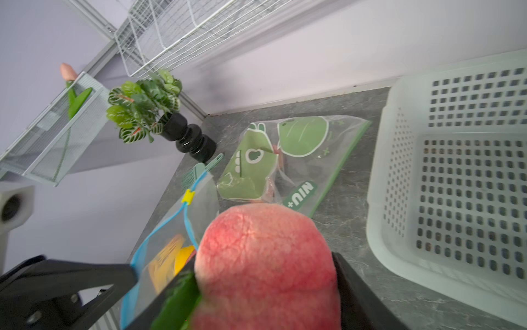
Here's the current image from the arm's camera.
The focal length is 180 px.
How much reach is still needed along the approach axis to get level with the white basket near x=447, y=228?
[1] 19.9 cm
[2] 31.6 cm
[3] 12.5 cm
3
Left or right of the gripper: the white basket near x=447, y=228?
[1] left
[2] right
2
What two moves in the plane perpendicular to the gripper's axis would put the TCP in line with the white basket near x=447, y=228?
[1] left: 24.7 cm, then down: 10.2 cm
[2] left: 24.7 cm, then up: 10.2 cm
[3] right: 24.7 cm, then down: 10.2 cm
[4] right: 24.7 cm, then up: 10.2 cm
3
